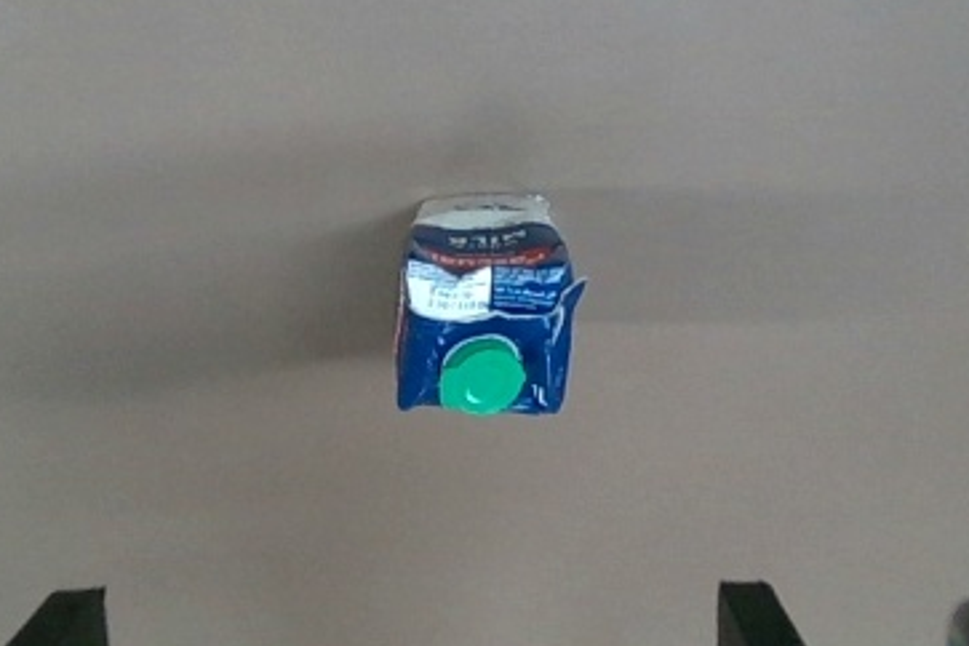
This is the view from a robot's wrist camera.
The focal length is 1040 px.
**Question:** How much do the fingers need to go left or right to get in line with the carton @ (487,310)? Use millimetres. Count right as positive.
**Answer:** 15

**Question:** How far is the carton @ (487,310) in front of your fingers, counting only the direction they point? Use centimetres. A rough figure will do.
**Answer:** 25

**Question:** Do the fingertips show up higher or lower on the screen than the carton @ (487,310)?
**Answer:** lower

